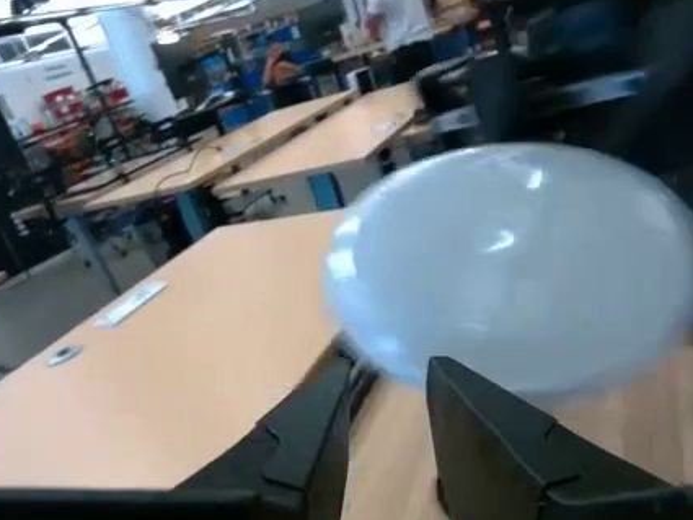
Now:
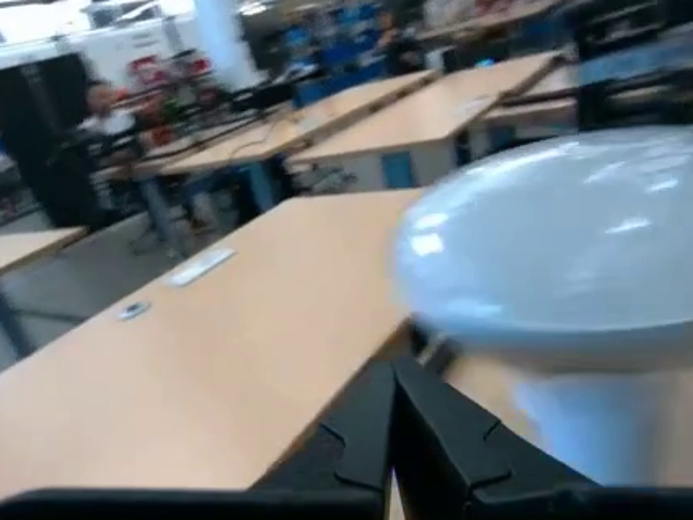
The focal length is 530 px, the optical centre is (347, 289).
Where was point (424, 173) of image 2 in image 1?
[350, 191]
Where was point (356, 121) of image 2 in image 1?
[280, 144]
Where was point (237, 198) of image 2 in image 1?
[166, 229]
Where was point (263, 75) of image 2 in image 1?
[183, 104]
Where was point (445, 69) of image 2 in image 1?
[361, 89]
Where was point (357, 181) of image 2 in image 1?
[288, 203]
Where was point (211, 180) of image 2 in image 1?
[137, 213]
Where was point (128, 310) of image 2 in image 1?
[58, 355]
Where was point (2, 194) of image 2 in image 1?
out of view
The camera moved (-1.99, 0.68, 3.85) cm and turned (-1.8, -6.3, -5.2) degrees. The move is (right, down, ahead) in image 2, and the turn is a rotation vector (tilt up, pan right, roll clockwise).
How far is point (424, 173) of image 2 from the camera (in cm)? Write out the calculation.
In image 1: (350, 191)
Lens distortion: small
With the camera's turn undone = (350, 191) rotated by (1.8, 6.3, 5.2) degrees = (418, 176)
Parallax in x = 418 − 424 = -6 px, too small to triangulate
Depth ≈ 220.2 cm
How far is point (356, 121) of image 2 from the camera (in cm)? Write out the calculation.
In image 1: (280, 144)
Lens distortion: small
With the camera's turn undone = (280, 144) rotated by (1.8, 6.3, 5.2) degrees = (352, 124)
Parallax in x = 352 − 356 = -4 px, too small to triangulate
Depth ≈ 258.7 cm
